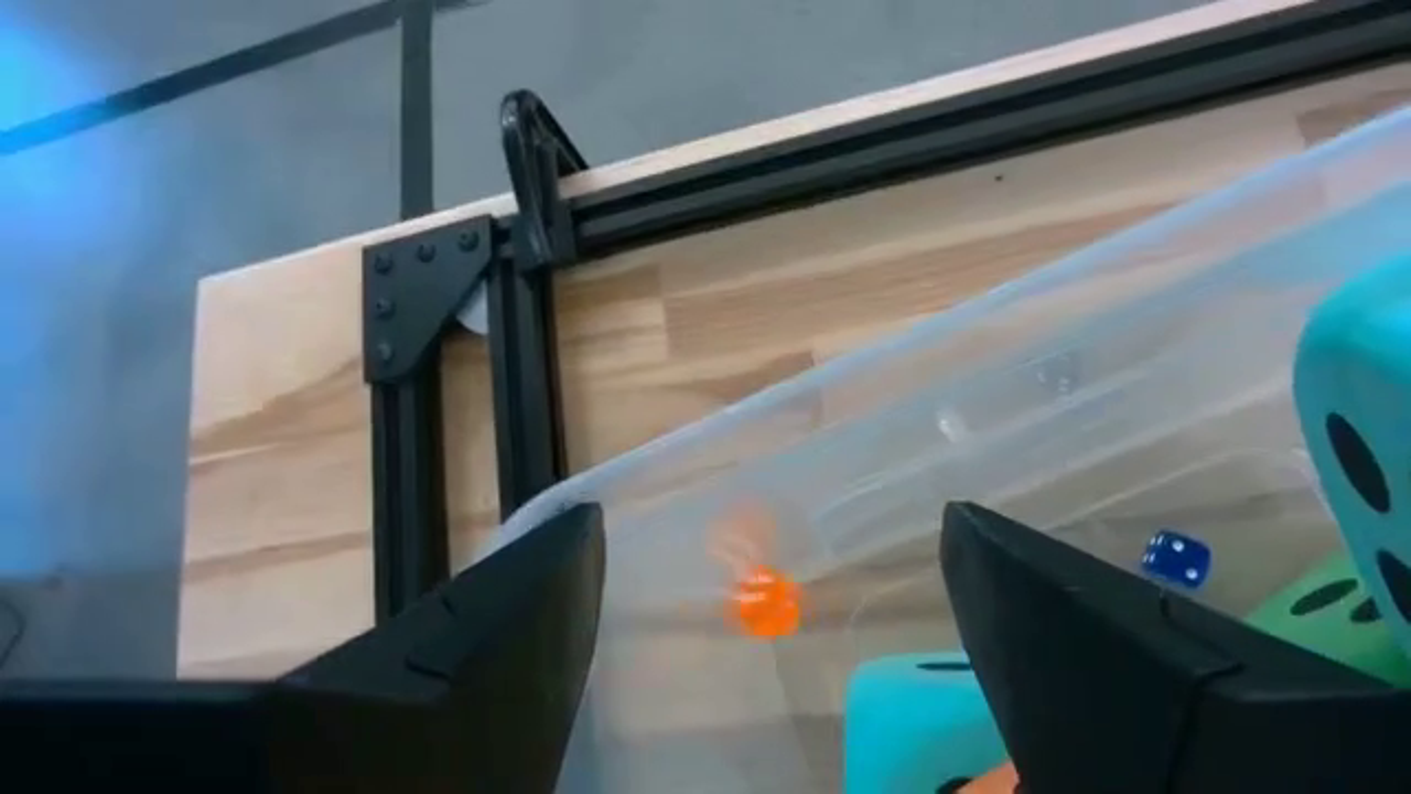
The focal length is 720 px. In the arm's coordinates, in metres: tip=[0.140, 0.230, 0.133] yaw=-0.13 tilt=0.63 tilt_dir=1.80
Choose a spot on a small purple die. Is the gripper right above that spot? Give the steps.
Small purple die: pixel (1178, 554)
Where the gripper would land: (849, 556)
Error right in the picture ≈ 0.100 m
Error up in the picture ≈ -0.001 m
Picture right, in the arm's axes = (cos(yaw), sin(yaw)) = (cos(-0.13), sin(-0.13)) = (0.992, -0.130)
Picture up, in the arm's axes = (-sin(yaw), cos(yaw)) = (0.130, 0.992)
Move = error right × picture right + error up × picture up = 0.100 × (0.992, -0.130) + (-0.001) × (0.130, 0.992) = (0.099, -0.014) m
Goal = tip + move = (0.140, 0.230) + (0.099, -0.014) = (0.239, 0.216) m
Length of the move = √(0.099² + (-0.014)²) = 0.100 m
Lined up (within 0.02 m)? 0.100 ≥ 0.02, so no
